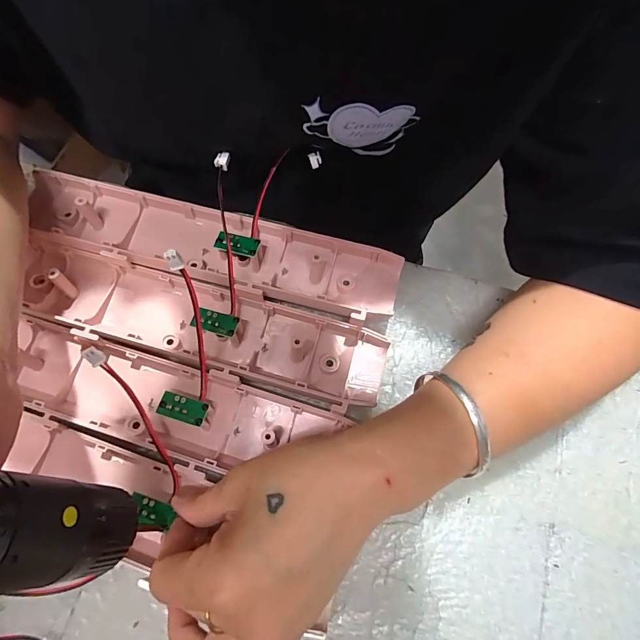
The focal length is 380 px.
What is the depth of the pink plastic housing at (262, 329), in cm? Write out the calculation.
Opposite edges: (28, 273), (383, 372)
Real size ≈ 24.2 cm
Size in the image = √((383 - 28)² + (372 - 273)²) = 369 px
Depth = focal length × real size / size in the image = 380 × 24.2 / 369 = 24.9 cm
